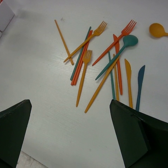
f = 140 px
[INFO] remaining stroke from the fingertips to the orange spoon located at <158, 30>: 281 millimetres
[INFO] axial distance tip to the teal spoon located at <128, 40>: 269 millimetres
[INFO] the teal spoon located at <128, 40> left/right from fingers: 167 millimetres to the right
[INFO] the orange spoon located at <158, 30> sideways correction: 247 millimetres to the right
